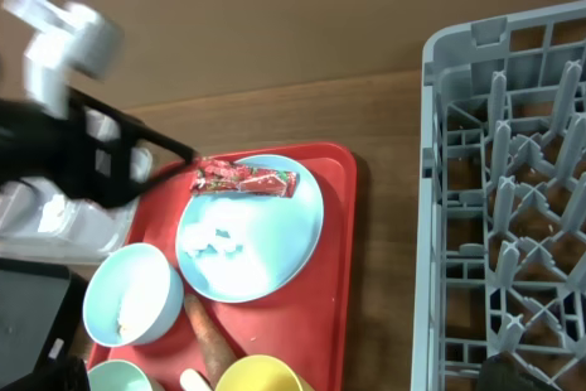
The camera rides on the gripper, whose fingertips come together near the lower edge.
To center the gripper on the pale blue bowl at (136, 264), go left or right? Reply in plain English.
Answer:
To bring the tool in line with the pale blue bowl at (136, 264), nudge it left.
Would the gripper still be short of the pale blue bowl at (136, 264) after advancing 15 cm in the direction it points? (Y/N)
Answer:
Y
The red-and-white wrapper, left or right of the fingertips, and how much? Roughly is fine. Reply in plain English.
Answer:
Lining my fingers up with the red-and-white wrapper takes a sideways move of 7 cm left.
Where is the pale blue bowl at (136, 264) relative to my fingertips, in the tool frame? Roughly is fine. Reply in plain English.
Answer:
In the gripper's frame, the offset from the fingertips to the pale blue bowl at (136, 264) is 17 cm left, 17 cm down and 35 cm forward.
